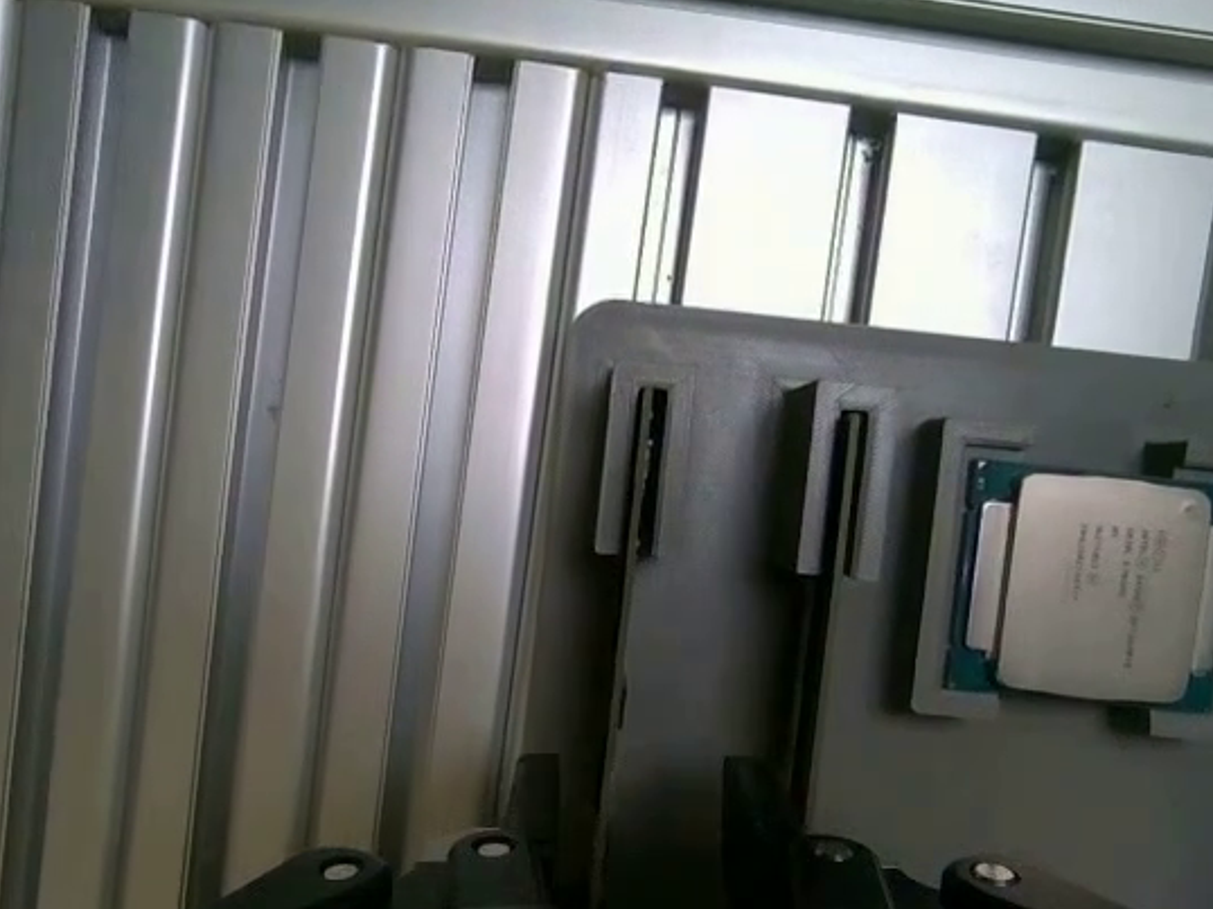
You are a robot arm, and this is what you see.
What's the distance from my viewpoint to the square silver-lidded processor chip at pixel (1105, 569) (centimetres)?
Looks like 16.7 cm.

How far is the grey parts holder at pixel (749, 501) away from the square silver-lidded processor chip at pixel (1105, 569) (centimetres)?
That's roughly 6.8 cm.

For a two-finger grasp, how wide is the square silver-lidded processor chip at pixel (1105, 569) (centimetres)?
Looks like 3.7 cm.

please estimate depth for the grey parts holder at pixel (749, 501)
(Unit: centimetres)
It's roughly 18.1 cm from the lens.

